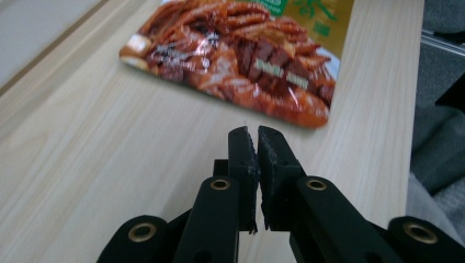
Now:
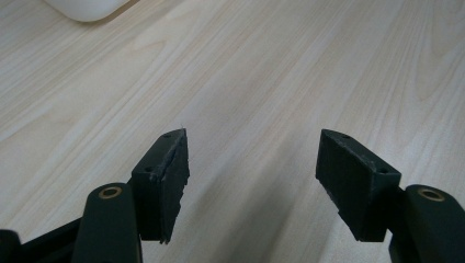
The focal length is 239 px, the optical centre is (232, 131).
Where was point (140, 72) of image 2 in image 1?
[21, 176]
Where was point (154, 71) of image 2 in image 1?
[36, 172]
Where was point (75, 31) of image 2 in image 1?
out of view
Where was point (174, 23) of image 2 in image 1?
[59, 108]
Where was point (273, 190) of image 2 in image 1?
out of view
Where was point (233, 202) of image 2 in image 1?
out of view
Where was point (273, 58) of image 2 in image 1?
[166, 135]
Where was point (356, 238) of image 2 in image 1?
on the gripper
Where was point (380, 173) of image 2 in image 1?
on the gripper
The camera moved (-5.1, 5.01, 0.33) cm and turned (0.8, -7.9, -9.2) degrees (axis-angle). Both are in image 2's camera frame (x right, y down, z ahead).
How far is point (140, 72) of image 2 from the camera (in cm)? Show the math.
Same point in image 1: (21, 176)
Lens distortion: small
Corrected for the turn = (21, 176) rotated by (-0.8, 7.9, 9.2) degrees = (69, 146)
Disparity in y = 146 − 72 = 74 px
Pixels from centre = 146 − 131 = 15 px
Depth = (focal length × move down − pixels from centre × move ahead) ÷ disparity = (239 × 5.01 − 15 × 0.33) ÷ 74 = (1197.39 − 4.95) ÷ 74 = 1192.44 ÷ 74 = 16.1 cm
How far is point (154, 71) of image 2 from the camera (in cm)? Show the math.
Same point in image 1: (36, 172)
Lens distortion: small
Corrected for the turn = (36, 172) rotated by (-0.8, 7.9, 9.2) degrees = (82, 145)
Disparity in y = 145 − 71 = 74 px
Pixels from centre = 145 − 131 = 14 px
Depth = (focal length × move down − pixels from centre × move ahead) ÷ disparity = (239 × 5.01 − 14 × 0.33) ÷ 74 = (1197.39 − 4.62) ÷ 74 = 1192.77 ÷ 74 = 16.1 cm
